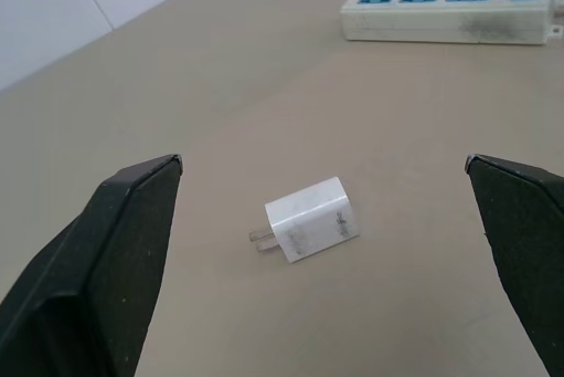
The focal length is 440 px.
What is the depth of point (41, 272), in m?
0.060
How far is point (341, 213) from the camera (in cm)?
23.6
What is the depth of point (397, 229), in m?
0.249
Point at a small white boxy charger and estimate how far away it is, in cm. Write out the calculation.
Location: (311, 219)
Edges: (289, 195), (312, 253)
Size in the image = √((312 − 289)² + (253 − 195)²) = 62 px
Actual size ≈ 3.5 cm
Distance from the camera = focal length × actual size / size in the image = 440 × 3.5 / 62 = 24.8 cm
